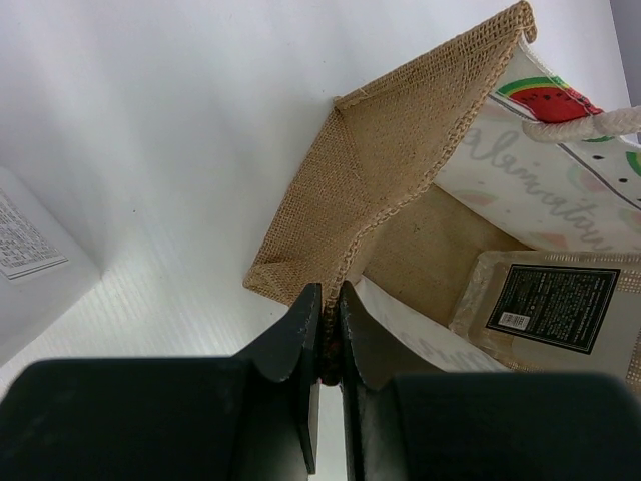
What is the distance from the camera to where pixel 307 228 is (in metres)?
0.230

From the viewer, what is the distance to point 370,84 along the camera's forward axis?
0.673 feet

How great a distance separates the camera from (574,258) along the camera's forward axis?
0.249 meters

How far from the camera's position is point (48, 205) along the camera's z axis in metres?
0.202

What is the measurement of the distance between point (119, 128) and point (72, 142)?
0.024 m

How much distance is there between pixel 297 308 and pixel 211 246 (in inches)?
5.39

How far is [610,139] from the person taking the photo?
151 millimetres

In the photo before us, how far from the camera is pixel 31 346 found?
0.656 feet

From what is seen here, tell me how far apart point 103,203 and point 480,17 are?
0.309 m

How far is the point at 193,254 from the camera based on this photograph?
23.0 centimetres

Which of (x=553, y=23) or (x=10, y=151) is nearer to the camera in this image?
(x=10, y=151)

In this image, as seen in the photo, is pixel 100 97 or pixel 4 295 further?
pixel 100 97

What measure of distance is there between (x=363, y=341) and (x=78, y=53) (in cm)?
21.9

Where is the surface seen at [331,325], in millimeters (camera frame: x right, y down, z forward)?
(2, 26, 120)

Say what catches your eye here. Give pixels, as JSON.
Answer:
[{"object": "tan burlap canvas bag", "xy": [401, 170]}]

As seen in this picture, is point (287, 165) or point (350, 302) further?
point (287, 165)

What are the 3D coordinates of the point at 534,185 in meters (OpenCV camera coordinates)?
(0.115, -0.030, 0.214)

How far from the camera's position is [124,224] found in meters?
0.216
